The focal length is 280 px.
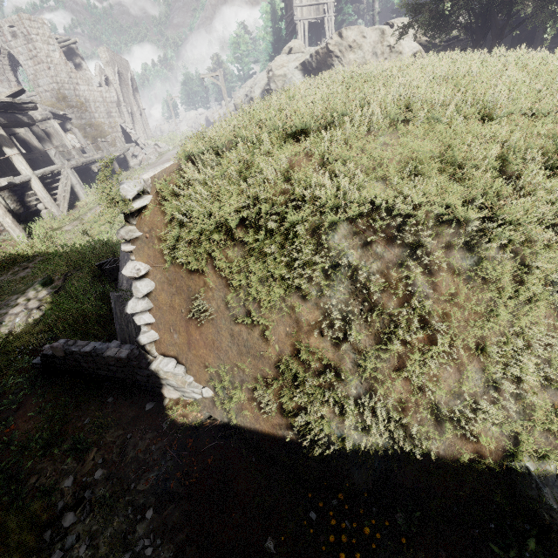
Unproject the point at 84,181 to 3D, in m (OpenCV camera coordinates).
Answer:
(-12.68, -6.33, 18.16)

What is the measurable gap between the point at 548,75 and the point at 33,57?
31.2 metres

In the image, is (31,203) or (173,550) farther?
(31,203)

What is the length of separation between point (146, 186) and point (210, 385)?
282cm

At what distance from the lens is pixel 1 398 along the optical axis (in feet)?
16.1

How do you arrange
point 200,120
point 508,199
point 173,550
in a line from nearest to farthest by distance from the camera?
point 508,199
point 173,550
point 200,120

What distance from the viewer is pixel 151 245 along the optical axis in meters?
3.65

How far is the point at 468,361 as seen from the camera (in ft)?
8.52

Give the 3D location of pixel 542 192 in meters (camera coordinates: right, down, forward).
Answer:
(2.21, -0.73, 2.34)

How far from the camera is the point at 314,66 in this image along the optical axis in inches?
723

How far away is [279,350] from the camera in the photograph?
3260 mm

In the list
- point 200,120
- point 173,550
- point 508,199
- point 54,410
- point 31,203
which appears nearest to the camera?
point 508,199

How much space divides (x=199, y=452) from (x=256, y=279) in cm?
245

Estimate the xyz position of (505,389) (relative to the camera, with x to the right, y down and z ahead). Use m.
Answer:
(2.04, 0.99, 2.51)

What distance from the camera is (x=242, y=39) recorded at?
4919 cm

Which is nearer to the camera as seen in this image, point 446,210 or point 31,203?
point 446,210

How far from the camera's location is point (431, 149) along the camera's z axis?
2.79 meters

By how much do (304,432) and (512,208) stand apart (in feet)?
9.33

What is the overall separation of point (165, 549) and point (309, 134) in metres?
4.64

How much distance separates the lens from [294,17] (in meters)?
23.9

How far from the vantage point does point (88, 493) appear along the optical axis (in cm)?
344

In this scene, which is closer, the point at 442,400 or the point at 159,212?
the point at 442,400

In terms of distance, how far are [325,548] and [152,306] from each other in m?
3.43
